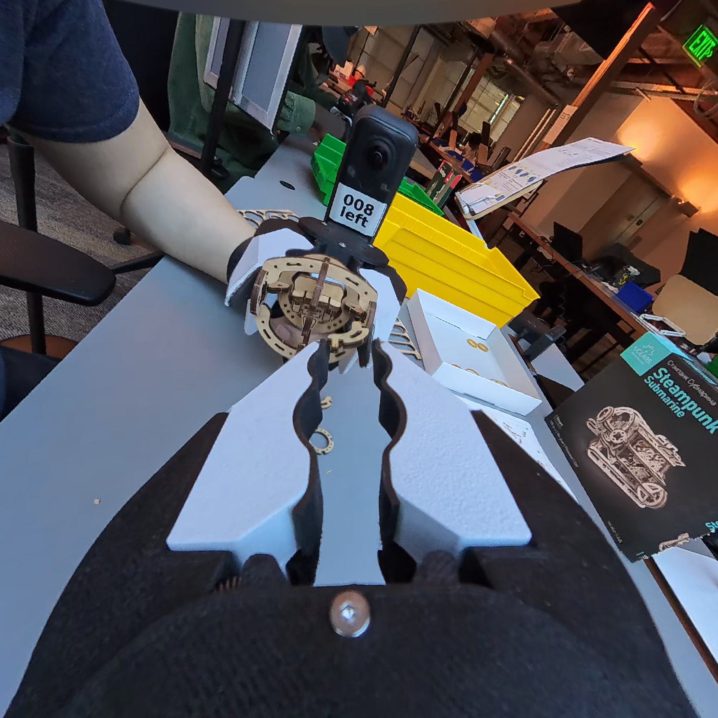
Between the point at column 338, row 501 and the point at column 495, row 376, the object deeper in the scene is the point at column 495, row 376.
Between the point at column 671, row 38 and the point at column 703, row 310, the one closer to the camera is the point at column 703, row 310.
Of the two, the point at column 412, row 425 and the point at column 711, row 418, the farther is the point at column 711, row 418.
